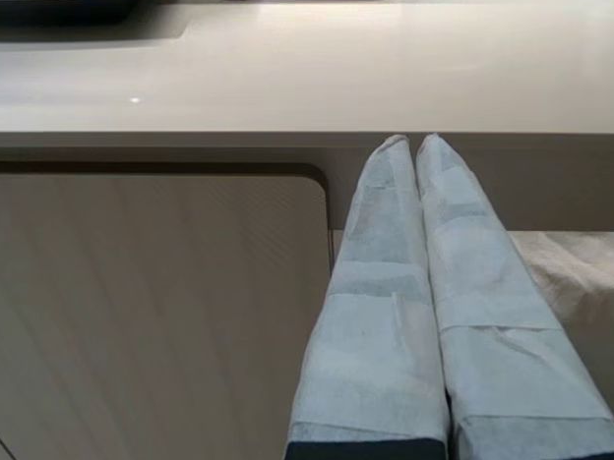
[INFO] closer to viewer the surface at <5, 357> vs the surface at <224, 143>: The surface at <224, 143>
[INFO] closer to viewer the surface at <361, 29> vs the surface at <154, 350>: The surface at <361, 29>
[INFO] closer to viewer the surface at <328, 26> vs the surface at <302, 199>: The surface at <302, 199>
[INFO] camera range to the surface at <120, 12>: 58.5 centimetres
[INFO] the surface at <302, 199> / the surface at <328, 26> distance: 17.9 centimetres
